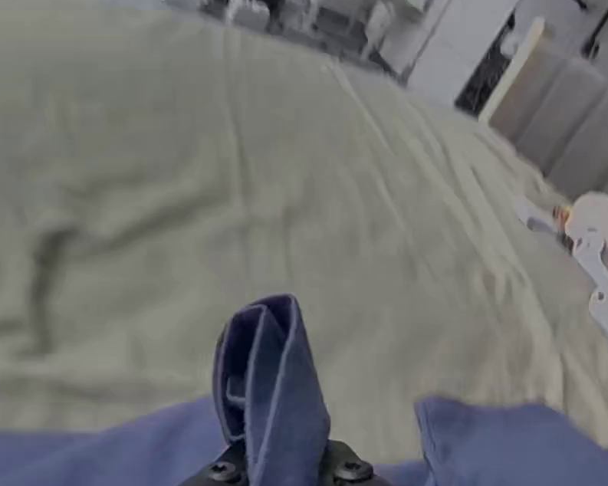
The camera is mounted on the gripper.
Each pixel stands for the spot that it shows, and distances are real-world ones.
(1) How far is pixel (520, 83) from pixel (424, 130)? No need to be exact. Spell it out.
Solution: Fifty-three centimetres
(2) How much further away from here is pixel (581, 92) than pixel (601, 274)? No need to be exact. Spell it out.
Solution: Twenty-seven centimetres
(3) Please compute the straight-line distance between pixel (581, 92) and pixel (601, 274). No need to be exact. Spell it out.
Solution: Fifty-five centimetres
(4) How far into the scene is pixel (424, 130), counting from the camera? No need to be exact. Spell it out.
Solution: Eighty-five centimetres
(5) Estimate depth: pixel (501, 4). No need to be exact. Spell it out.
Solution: Two hundred forty-two centimetres
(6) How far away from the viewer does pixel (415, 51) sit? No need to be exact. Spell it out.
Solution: Three hundred forty-eight centimetres
